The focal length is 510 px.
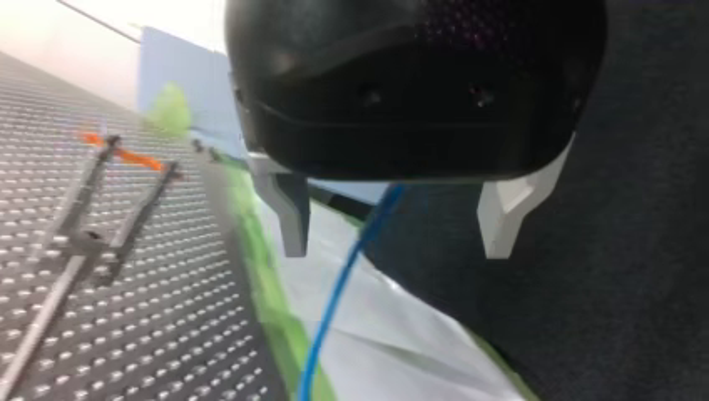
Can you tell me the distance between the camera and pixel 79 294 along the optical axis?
0.362 meters

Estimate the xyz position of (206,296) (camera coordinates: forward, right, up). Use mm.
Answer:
(455, -137, -72)

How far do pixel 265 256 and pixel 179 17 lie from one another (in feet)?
2.777

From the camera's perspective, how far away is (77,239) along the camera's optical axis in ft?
0.673

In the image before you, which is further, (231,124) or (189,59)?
(189,59)

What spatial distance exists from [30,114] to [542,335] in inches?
29.16

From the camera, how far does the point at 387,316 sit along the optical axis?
68.1 cm

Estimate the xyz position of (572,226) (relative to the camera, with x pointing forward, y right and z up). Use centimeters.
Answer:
(76.4, 31.8, -1.5)

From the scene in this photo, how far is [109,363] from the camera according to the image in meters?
0.323

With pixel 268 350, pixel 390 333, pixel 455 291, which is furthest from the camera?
pixel 455 291

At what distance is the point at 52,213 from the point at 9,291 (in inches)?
4.83

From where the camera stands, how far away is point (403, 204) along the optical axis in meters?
0.903

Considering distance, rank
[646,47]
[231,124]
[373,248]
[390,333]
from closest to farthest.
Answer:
[390,333], [646,47], [373,248], [231,124]

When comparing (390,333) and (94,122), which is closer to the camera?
(390,333)

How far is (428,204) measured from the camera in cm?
87.5

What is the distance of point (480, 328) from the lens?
83.0cm

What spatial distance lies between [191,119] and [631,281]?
765 millimetres

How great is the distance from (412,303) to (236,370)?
1.555 ft

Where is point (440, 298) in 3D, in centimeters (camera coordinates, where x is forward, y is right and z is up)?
(85.6, 13.5, -13.8)

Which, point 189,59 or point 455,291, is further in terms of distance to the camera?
point 189,59

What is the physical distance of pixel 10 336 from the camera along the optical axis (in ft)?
0.990

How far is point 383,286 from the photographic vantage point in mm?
831

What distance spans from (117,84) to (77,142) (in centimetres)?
66.0
